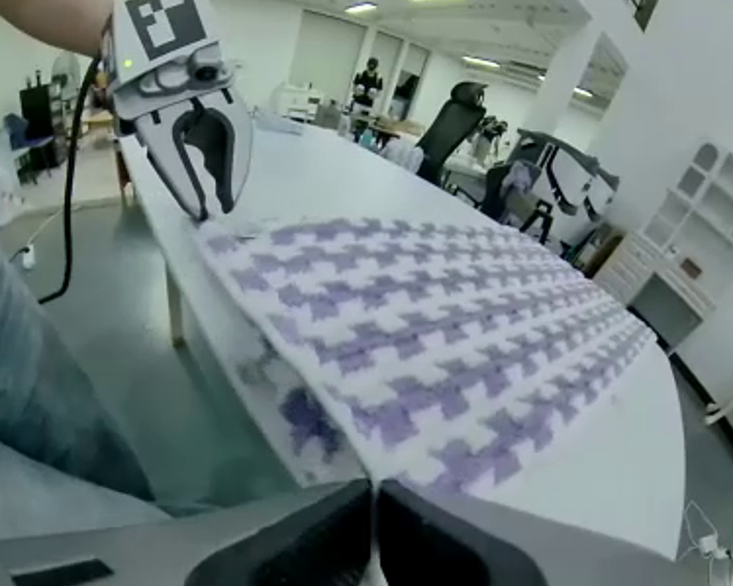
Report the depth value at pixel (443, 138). Approximately 2373mm.
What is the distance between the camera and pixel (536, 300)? Approximately 326mm.
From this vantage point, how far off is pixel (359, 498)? Approximately 84mm.
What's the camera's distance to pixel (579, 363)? Approximately 254mm.
